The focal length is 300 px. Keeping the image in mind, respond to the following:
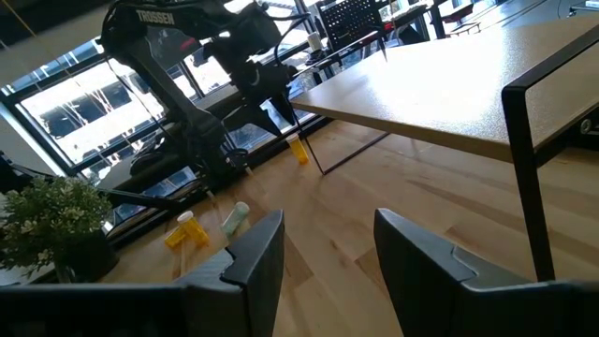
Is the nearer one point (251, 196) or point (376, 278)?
point (376, 278)

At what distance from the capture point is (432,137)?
8.09 inches

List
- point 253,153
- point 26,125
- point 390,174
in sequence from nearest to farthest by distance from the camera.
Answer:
1. point 390,174
2. point 253,153
3. point 26,125

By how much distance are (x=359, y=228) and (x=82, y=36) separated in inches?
137.98

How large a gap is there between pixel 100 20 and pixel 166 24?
3.04 m

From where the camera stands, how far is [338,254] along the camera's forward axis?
1.208ft

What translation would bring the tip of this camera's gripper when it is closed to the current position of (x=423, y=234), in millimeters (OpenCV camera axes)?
(22, 0, -26)

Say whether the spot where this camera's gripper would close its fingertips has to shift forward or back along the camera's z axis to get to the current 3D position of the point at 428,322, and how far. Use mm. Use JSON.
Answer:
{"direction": "back", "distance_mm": 38}

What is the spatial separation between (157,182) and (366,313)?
95.1cm

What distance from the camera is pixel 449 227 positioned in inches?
12.99

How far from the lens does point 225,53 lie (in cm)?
55.7

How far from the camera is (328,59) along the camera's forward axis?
91.64 inches

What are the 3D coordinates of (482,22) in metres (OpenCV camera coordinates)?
(2.204, -1.825, 3.749)

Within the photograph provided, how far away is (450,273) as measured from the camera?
2.46 inches

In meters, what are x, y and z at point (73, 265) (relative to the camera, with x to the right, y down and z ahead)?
(-0.458, 0.190, 0.591)

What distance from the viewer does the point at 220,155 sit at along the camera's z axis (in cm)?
73.6

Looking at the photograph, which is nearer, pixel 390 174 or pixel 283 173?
pixel 390 174

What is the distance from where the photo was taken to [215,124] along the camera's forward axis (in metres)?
0.70

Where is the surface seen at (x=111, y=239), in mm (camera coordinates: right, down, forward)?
(-458, 165, 709)

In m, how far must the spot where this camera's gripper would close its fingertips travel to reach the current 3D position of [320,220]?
0.34

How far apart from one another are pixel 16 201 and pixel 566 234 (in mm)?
771

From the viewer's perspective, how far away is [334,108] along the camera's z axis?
35.4cm

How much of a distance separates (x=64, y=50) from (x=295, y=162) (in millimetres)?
3259

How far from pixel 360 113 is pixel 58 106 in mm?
3650

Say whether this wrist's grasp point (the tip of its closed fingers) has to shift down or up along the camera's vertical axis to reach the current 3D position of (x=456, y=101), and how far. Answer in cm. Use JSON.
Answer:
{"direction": "up", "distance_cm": 6.9}

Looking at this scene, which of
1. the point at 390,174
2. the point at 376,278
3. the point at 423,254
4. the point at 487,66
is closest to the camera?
the point at 423,254

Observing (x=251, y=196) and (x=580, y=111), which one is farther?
(x=251, y=196)
